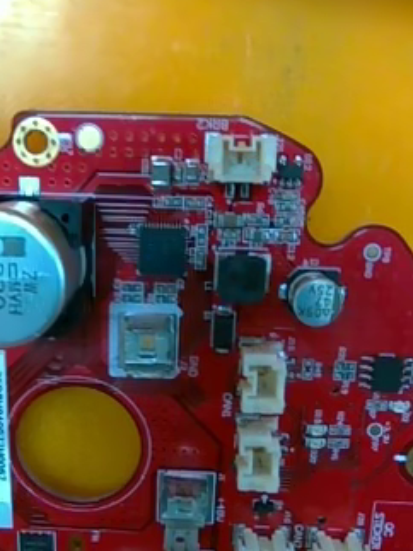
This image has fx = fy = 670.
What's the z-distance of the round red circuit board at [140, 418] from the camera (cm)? 9.3 cm.
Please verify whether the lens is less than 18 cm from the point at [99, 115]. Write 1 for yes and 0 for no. 1
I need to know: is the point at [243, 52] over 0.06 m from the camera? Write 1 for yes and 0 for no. 1
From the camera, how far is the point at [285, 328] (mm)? Its depth is about 91 mm.
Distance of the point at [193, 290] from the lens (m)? I'd estimate 0.090 m.
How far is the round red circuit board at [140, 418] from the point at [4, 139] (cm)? ~4.3 cm
